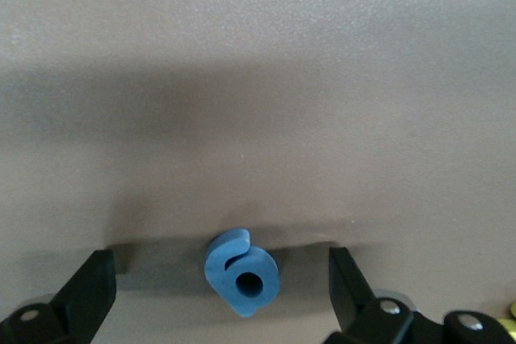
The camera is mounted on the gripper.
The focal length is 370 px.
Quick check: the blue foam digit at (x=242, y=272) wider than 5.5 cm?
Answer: no
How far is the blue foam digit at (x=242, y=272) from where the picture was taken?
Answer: Measured from the camera, the blue foam digit at (x=242, y=272) is 13.9 cm away.
